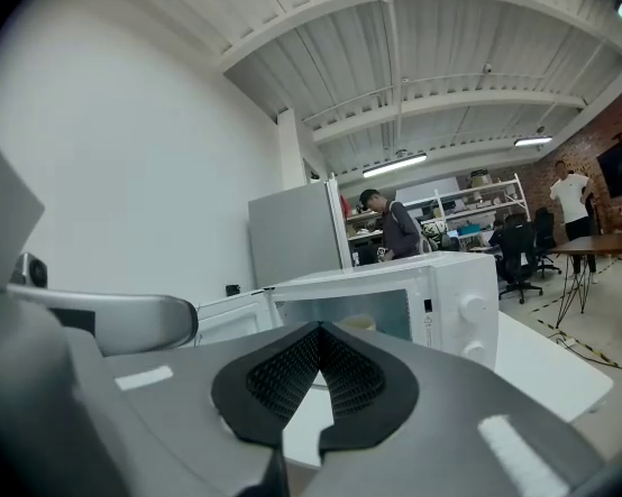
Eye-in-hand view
How far is the point at (x=414, y=116) from me, looking through this camera, in m? Leave out the unit.
1.84
What's the distance to the point at (x=447, y=139) from the camera position, in m? Leave out the unit.
2.30
Is the point at (x=200, y=244) more remote from the camera than the point at (x=298, y=97)?
no
Which is farther away in this picture, the point at (x=470, y=200) or the point at (x=221, y=260)?
point at (x=470, y=200)
I'm wondering how far the point at (x=221, y=260) is from the point at (x=298, y=97). Measure in m. Leave out the unit.
1.95
Give me the range from the camera to the point at (x=279, y=138). Measure in m. Leave out the unit.
1.69
